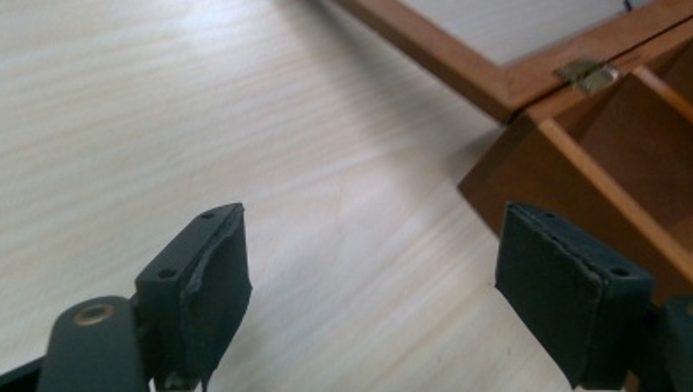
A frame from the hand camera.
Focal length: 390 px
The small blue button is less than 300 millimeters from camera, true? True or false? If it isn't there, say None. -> None
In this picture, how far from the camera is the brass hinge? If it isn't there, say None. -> ~150 millimeters
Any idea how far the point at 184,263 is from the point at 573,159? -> ~118 millimeters
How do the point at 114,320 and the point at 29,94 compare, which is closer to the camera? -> the point at 114,320
